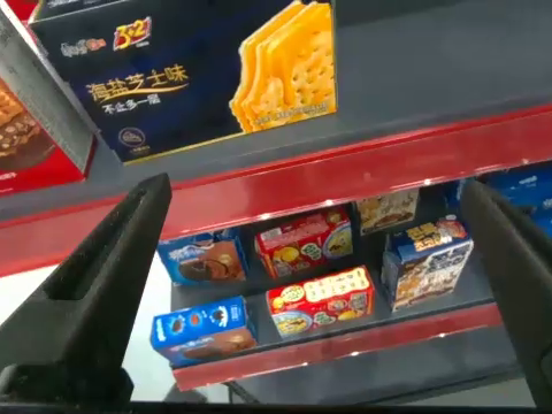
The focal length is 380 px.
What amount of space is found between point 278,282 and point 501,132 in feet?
1.435

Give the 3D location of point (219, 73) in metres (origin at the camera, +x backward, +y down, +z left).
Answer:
(-0.223, -0.078, 0.032)

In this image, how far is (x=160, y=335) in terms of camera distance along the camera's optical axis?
513mm

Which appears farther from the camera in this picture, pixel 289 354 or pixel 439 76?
pixel 289 354

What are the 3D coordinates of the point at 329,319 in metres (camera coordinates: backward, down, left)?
(-0.555, 0.165, -0.080)

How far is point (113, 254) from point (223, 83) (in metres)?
0.162

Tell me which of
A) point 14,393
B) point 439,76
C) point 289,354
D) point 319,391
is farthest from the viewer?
point 319,391

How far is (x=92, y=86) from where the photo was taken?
21.6 cm

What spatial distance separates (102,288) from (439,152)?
0.755 ft

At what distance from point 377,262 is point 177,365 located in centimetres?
34.5

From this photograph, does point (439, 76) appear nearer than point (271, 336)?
Yes

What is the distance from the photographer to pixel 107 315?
8.6 cm

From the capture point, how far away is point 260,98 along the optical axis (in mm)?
241

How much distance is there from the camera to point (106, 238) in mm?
96

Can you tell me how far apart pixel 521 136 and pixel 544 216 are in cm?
35.4

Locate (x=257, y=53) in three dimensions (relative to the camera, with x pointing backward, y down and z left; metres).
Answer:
(-0.217, -0.087, 0.010)

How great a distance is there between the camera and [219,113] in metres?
0.245

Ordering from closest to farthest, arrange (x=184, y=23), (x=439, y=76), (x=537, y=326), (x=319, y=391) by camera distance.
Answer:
(x=537, y=326)
(x=184, y=23)
(x=439, y=76)
(x=319, y=391)

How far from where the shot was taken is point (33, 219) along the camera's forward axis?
0.257m

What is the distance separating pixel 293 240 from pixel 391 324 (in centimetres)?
19.1

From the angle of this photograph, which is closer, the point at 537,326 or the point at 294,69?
the point at 537,326

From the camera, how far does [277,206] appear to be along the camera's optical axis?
0.260 m

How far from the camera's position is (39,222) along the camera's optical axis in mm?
258
